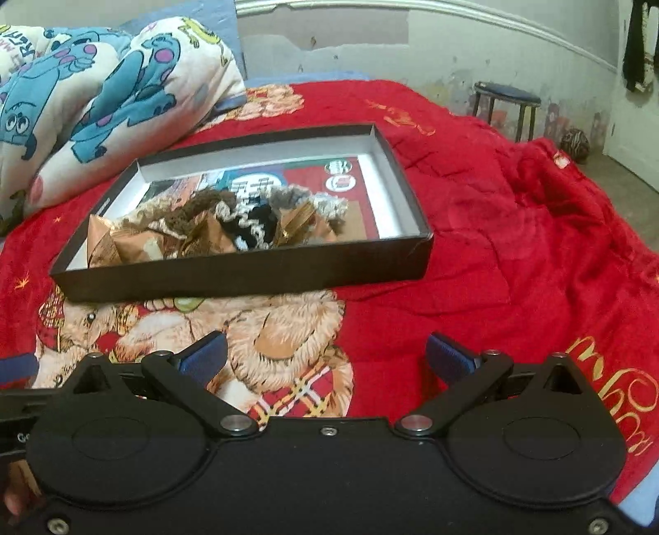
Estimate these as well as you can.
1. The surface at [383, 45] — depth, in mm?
Close to 1088 mm.
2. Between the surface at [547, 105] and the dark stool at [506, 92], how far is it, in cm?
They're about 90 cm apart.
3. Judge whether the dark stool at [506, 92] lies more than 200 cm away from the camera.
No
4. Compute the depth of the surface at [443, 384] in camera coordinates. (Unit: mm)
I'd say 147 mm.
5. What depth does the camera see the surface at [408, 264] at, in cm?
Looks like 20 cm.
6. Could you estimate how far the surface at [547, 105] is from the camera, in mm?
The camera is 1411 mm from the surface at [547, 105].
